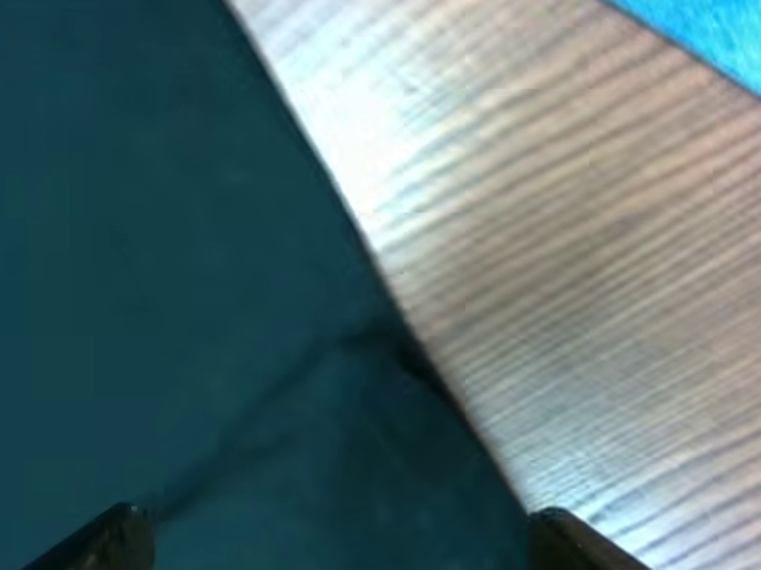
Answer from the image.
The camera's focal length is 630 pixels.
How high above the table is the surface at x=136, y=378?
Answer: 0.0cm
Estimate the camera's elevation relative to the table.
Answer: 25.1cm
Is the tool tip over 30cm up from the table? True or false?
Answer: false
